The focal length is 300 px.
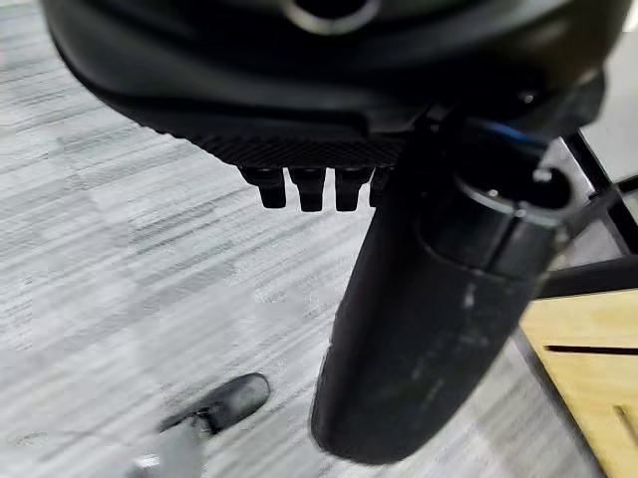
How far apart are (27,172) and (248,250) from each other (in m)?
0.42

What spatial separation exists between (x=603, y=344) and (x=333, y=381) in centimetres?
68.0

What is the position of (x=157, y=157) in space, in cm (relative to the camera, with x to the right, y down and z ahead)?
(-35.9, -18.8, 60.5)

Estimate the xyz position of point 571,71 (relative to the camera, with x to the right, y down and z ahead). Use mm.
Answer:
(33, -25, 41)

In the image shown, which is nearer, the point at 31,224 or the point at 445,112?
the point at 445,112

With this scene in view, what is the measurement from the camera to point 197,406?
52.1 cm

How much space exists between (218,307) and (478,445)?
2.028 ft

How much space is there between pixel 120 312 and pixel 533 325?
0.81 m

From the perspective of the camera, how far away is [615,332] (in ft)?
1.65

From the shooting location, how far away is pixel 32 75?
58.2cm

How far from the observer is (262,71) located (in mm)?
45

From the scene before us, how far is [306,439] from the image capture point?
557mm

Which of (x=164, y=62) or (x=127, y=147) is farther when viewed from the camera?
(x=127, y=147)

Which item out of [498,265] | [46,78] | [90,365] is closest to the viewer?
[498,265]

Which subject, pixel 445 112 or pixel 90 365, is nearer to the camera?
pixel 445 112

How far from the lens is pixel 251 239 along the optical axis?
615 mm

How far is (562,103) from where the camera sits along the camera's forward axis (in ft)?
0.14

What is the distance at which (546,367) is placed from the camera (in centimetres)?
66.1

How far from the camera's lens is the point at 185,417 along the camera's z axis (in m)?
0.51

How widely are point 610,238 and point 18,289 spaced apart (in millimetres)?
1447

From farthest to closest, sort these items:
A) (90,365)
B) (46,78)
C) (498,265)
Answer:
1. (46,78)
2. (90,365)
3. (498,265)

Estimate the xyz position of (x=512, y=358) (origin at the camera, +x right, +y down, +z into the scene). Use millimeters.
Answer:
(426, 256, 724)

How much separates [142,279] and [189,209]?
156 millimetres
